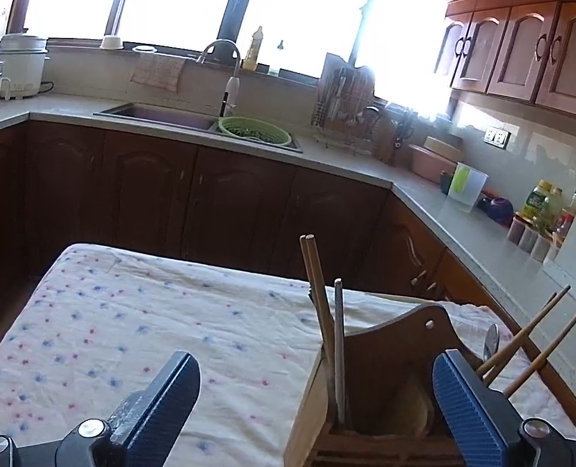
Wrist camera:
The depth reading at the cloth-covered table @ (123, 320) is 40.2 cm.
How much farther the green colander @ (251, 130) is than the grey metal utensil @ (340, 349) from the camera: 123.2 cm.
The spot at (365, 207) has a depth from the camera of 134.9 cm.
